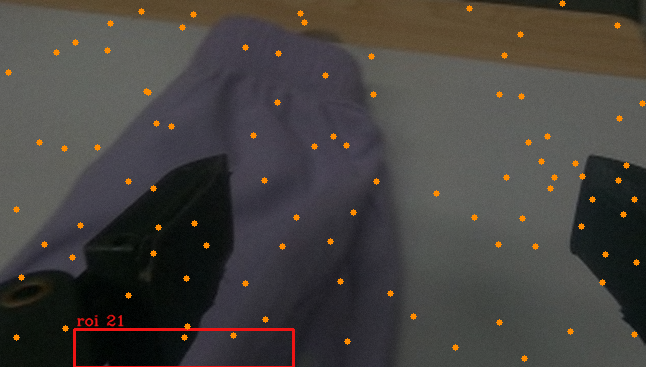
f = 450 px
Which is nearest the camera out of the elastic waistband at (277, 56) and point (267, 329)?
Point (267, 329).

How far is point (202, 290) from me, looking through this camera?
8.4 cm.

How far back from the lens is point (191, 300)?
8.0 cm.

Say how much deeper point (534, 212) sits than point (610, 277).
14.3 cm.

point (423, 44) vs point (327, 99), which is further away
Point (423, 44).

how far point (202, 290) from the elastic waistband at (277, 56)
24.4 cm.

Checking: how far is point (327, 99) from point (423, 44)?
11.1 cm.

